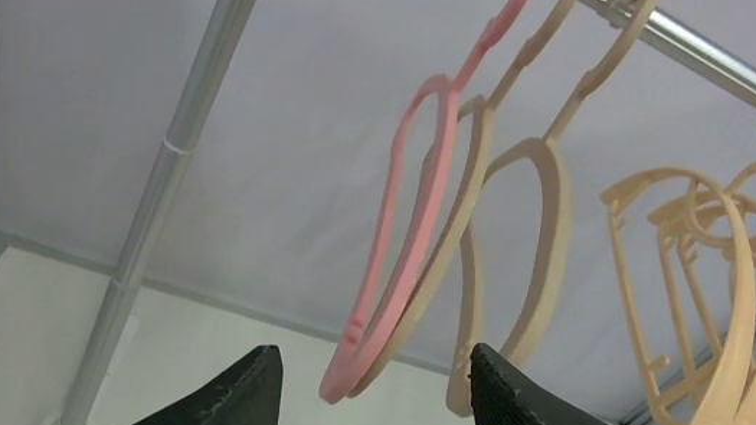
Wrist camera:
Looking down from my wrist, is the rail at pixel column 677, row 33 off to my left? Return a boolean.
false
Project the fingertip-to-rail at pixel column 677, row 33 vector onto the approach axis: how long is it?
about 26.3 centimeters
